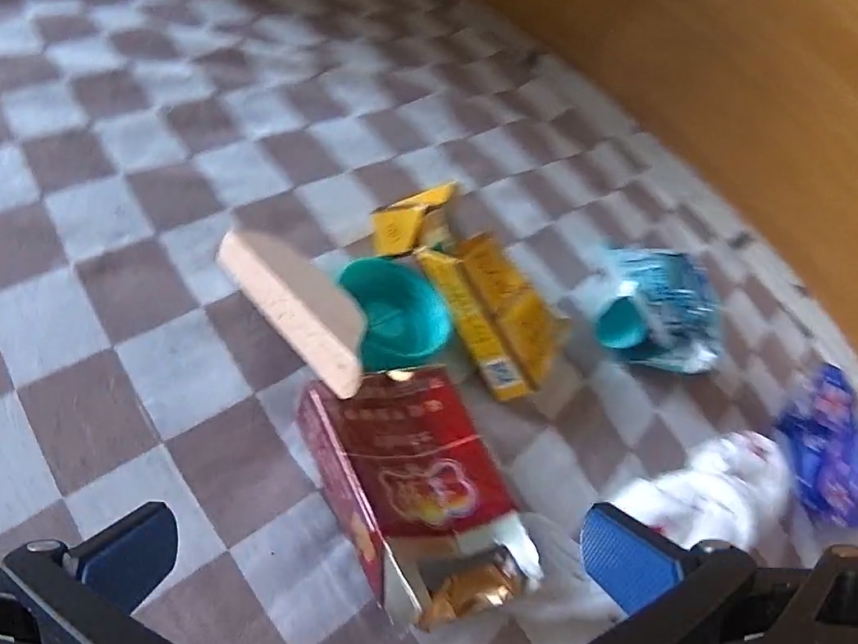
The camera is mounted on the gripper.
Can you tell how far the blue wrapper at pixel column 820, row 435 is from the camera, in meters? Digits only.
0.307
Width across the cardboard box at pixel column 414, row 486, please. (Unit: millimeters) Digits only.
55
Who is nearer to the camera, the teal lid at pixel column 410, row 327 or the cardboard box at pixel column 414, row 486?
cardboard box
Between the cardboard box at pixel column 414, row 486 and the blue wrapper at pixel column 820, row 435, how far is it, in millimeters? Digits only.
289
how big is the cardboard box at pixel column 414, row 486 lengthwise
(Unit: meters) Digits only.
0.082
